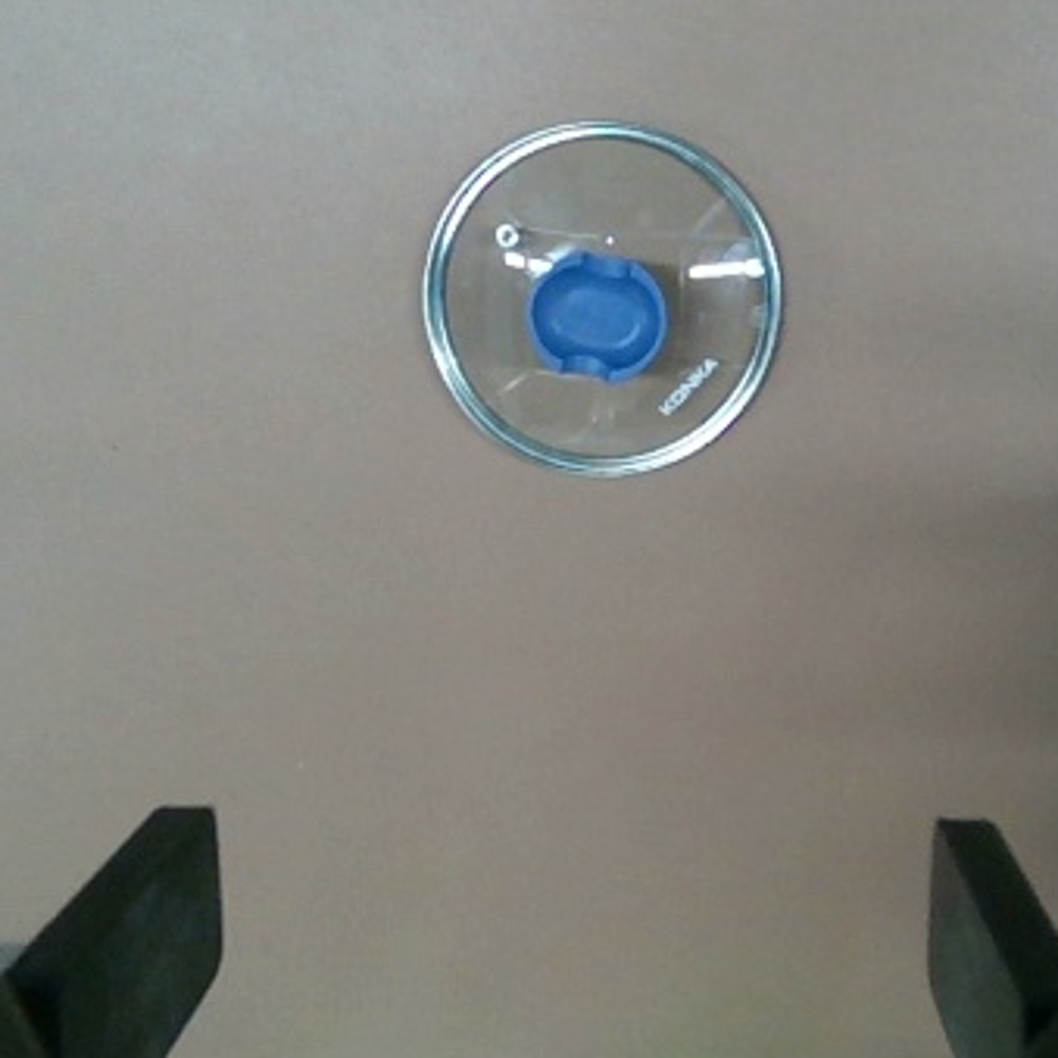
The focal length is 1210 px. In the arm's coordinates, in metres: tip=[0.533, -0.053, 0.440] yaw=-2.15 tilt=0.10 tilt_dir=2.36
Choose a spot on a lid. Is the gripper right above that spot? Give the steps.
Lid: pixel (603, 276)
Where the gripper would land: (650, 392)
Offset right in the picture ≈ -0.018 m
Offset up in the picture ≈ 0.060 m
Picture right, in the arm's axes = (cos(yaw), sin(yaw)) = (cos(-2.15), sin(-2.15)) = (-0.547, -0.837)
Picture up, in the arm's axes = (-sin(yaw), cos(yaw)) = (0.837, -0.547)
Move = offset right × picture right + offset up × picture up = -0.018 × (-0.547, -0.837) + 0.060 × (0.837, -0.547) = (0.060, -0.018) m
New position = tip + move = (0.533, -0.053) + (0.060, -0.018) = (0.593, -0.071) m
Length of the move = √(0.060² + (-0.018)²) = 0.063 m
Lined up (within 0.02 m)? 0.063 ≥ 0.02, so no
